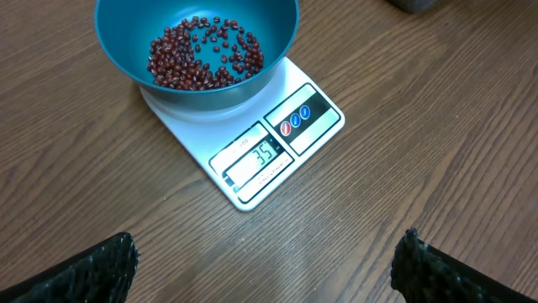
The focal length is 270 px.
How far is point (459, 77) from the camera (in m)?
0.34
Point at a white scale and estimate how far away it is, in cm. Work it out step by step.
Position in the image: (250, 141)
Endpoints: (191, 154), (294, 65)
Size in pixels = √((294 − 191)² + (154 − 65)²) = 136 px
Physical size ≈ 14.9 cm
Distance from the camera = focal length × physical size ÷ size in pixels = 270 × 14.9 ÷ 136 = 29.6 cm
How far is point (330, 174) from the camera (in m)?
0.29
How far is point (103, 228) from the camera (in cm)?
25.6
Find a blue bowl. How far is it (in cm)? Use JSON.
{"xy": [131, 20], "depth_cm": 25.7}
